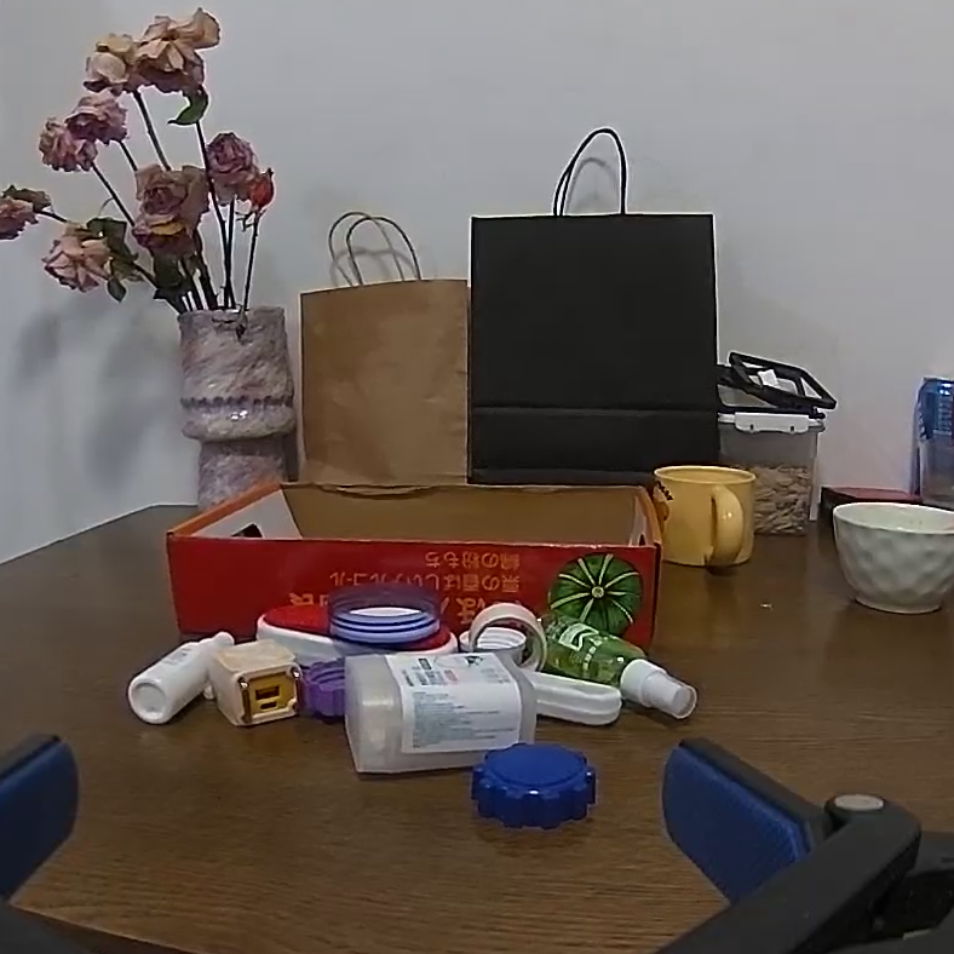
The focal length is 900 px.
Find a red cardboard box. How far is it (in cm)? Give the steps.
Location: (274, 546)
Edge pixels: (168, 557), (658, 566)
Size in pixels = √((658 − 168)² + (566 − 557)²) = 490 px
Physical size ≈ 33.0 cm
Distance from the camera = focal length × physical size / size in pixels = 900 × 33.0 / 490 = 60.6 cm
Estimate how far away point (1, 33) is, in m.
1.12
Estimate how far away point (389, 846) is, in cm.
35.5
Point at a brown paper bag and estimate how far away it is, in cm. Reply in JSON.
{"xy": [381, 404], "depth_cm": 100.3}
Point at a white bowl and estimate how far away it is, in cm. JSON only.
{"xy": [906, 557], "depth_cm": 57.9}
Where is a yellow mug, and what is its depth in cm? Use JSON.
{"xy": [705, 503], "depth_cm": 74.9}
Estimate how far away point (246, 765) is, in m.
0.43
